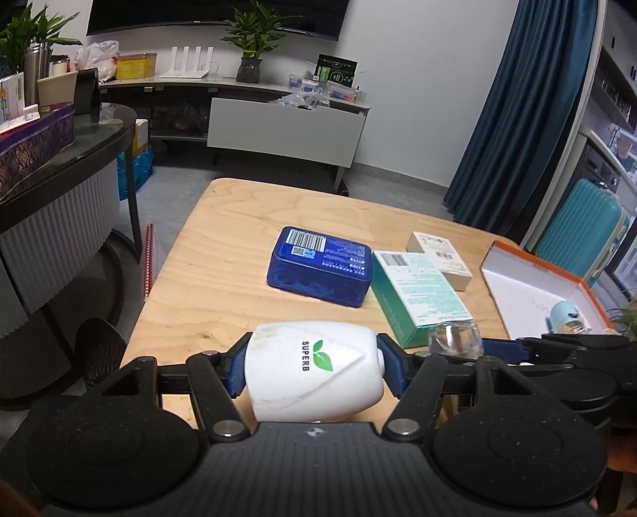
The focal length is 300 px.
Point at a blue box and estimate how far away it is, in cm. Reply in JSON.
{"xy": [328, 268], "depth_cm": 25.5}
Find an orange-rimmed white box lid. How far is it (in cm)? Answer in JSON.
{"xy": [525, 286], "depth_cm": 38.4}
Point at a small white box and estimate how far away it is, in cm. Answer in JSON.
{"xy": [441, 252], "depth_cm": 34.2}
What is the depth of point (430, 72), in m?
1.277
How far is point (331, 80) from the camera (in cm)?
125.8
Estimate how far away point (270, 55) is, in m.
1.205
